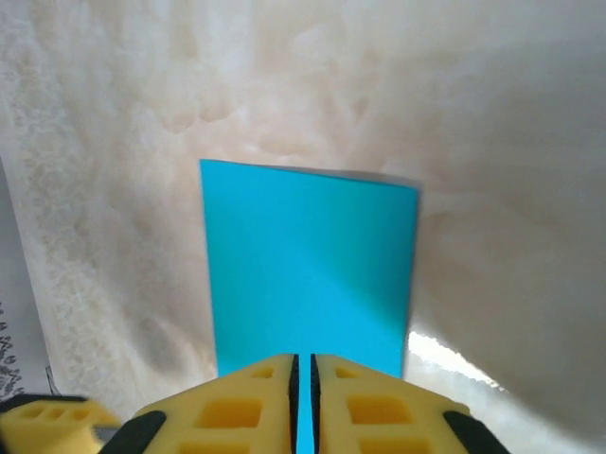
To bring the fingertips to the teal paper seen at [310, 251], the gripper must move 0.002 m right, 0.014 m up and 0.037 m forward.
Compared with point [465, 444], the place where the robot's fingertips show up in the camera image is higher.
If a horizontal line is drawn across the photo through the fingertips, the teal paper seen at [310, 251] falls above it.
